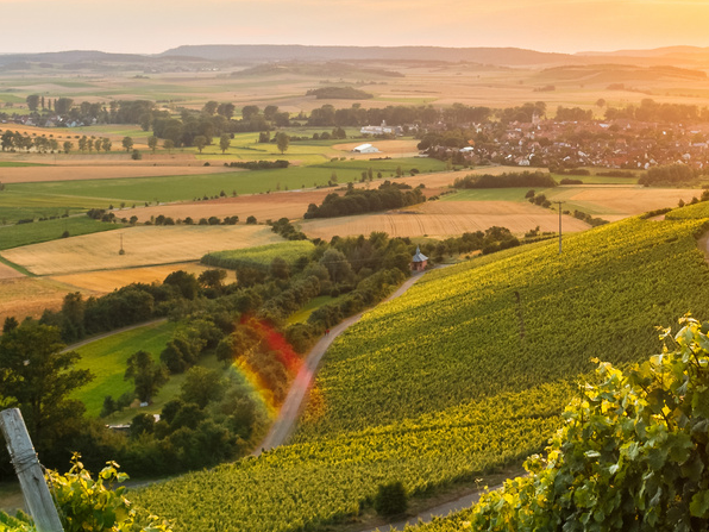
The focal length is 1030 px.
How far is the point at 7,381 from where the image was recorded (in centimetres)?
6296

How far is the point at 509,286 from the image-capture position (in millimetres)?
67634

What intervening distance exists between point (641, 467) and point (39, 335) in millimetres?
58660

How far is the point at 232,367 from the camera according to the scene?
70.7 metres

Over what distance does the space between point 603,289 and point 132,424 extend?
2895 cm

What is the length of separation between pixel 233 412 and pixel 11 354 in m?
13.2

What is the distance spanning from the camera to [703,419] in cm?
839

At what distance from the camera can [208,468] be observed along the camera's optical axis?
5896 cm

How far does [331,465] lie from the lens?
49.3 meters

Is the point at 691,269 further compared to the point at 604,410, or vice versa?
the point at 691,269

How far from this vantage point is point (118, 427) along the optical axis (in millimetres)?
65204

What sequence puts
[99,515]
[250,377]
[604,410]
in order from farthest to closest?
1. [250,377]
2. [604,410]
3. [99,515]

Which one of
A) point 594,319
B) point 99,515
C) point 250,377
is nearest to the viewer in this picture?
point 99,515

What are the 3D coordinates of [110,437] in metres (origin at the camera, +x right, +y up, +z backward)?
(-13.48, -9.51, -63.06)

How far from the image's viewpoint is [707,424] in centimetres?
834

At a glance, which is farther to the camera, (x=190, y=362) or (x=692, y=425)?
(x=190, y=362)

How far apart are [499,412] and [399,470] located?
702 cm

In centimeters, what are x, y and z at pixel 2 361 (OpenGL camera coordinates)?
(-1964, -517, -6382)

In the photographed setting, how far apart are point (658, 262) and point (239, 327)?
29.9m

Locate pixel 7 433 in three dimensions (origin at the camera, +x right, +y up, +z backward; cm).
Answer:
(-190, -91, -631)

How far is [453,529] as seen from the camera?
34.5 m

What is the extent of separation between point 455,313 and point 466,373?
31.4ft

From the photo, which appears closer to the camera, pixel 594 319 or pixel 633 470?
pixel 633 470
